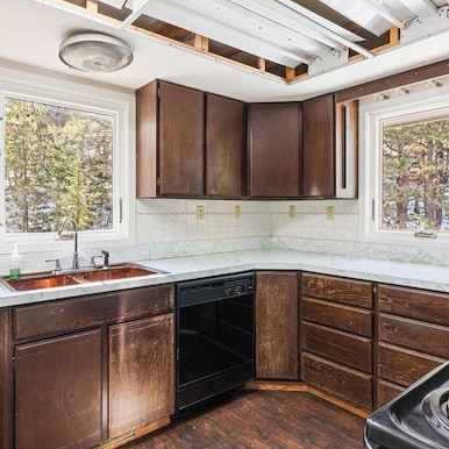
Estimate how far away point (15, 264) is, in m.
2.160
